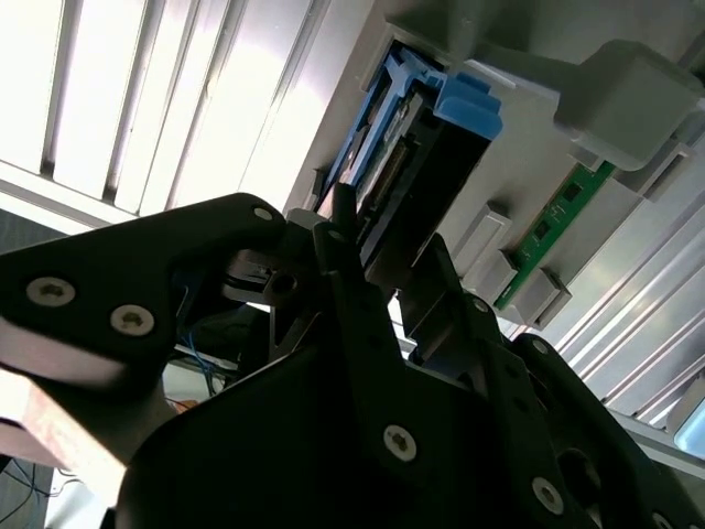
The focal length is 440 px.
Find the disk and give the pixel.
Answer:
(377,130)

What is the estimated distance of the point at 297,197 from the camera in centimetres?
28.3

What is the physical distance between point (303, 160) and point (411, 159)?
0.544ft

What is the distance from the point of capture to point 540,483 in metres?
0.069

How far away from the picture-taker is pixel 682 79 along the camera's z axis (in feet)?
0.386

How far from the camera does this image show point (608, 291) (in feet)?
1.066

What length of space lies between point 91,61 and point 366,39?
0.156 metres

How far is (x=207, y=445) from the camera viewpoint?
0.061 meters

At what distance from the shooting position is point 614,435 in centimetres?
9.4

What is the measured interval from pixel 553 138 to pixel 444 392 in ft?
0.743

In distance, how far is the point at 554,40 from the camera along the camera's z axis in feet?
0.776

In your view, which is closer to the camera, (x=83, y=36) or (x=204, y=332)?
(x=83, y=36)

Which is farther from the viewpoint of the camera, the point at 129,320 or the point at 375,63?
the point at 375,63

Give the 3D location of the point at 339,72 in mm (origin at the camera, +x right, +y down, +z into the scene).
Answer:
(-7, -109, 249)

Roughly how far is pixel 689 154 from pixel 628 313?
13.8cm

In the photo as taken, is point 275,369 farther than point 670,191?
No

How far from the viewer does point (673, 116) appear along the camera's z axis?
122 mm

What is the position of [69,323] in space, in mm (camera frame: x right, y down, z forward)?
(-41, 9, 63)
